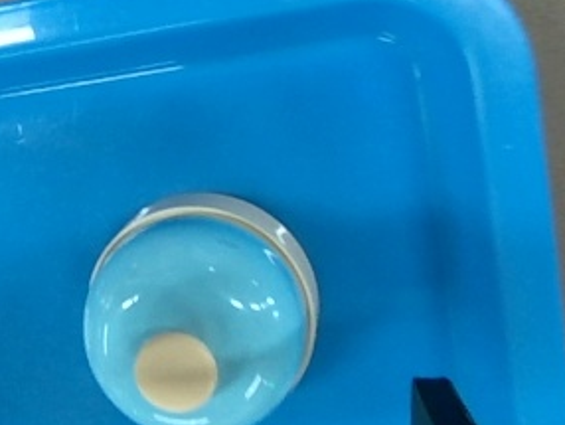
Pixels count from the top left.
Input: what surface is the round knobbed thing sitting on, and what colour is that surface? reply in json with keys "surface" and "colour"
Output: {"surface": "tray", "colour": "blue"}
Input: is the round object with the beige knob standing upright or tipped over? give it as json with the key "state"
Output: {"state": "upright"}
Input: Now find how far the blue tray at (488, 133) is from the surface at (336, 382). Use mm.
Output: approximately 91mm
Input: How far into the scene is the light blue bell at (198, 319), counting from the camera, in mm?
Output: approximately 188mm
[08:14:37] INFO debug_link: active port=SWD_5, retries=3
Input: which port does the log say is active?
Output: the active port is SWD_5.
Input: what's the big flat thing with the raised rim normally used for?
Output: carrying or holding items
Input: Give the depth of the blue tray at (488, 133) relative to the camera. Use mm.
Output: approximately 176mm
Input: Estimate the distance from the camera to the surface at (498, 242). Use mm.
Output: approximately 184mm
